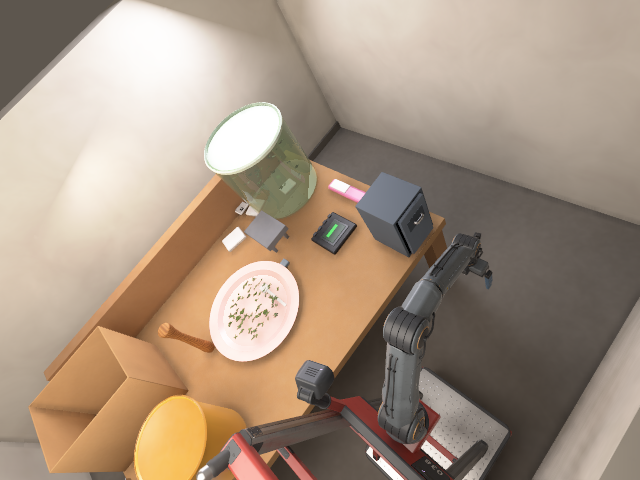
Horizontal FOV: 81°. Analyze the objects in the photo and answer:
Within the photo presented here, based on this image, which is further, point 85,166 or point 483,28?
point 85,166

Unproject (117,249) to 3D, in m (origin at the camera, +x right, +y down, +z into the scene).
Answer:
(-1.443, 0.068, 2.657)

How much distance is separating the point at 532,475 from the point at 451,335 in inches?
31.12

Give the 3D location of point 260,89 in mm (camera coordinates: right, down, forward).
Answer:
(-465, -1176, 2913)

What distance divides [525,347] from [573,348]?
0.235 meters

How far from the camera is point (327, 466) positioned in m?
2.283

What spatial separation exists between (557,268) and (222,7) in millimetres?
2713

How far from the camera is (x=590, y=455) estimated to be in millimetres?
805

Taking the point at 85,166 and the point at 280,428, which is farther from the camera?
the point at 85,166

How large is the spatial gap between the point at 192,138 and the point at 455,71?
5.922ft

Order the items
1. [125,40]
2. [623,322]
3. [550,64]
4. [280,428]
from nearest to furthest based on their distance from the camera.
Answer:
[280,428] → [550,64] → [623,322] → [125,40]

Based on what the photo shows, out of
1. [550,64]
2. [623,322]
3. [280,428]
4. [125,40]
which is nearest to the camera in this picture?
[280,428]

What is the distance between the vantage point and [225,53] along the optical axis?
8.534 feet

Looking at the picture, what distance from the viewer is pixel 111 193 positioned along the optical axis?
2467 millimetres

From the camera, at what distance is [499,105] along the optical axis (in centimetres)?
215.7

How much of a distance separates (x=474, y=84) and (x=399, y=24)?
0.552 metres

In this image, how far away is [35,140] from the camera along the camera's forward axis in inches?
81.41

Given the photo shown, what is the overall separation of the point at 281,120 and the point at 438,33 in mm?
969

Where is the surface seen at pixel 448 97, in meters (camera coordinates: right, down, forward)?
(0.818, -0.907, 2.373)

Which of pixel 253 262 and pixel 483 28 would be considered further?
pixel 253 262

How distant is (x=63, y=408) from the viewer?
207.7 centimetres

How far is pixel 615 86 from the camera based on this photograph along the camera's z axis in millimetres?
1642

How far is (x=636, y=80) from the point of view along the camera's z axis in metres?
1.565
